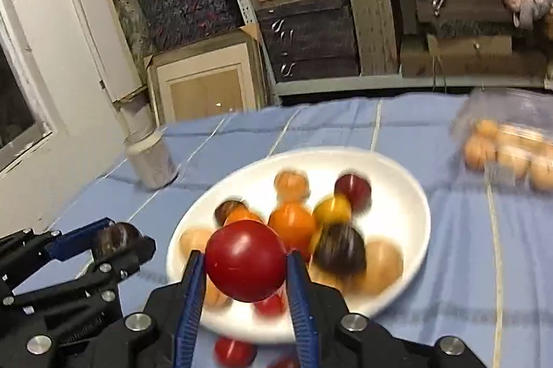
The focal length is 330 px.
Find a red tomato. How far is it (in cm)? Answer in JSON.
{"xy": [245, 259], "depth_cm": 11.4}
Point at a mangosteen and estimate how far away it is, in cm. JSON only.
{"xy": [113, 238], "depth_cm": 21.7}
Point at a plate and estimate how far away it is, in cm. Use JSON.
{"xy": [405, 181], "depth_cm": 30.8}
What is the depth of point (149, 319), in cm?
7.6
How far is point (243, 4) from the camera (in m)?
1.273
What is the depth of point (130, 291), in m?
0.344
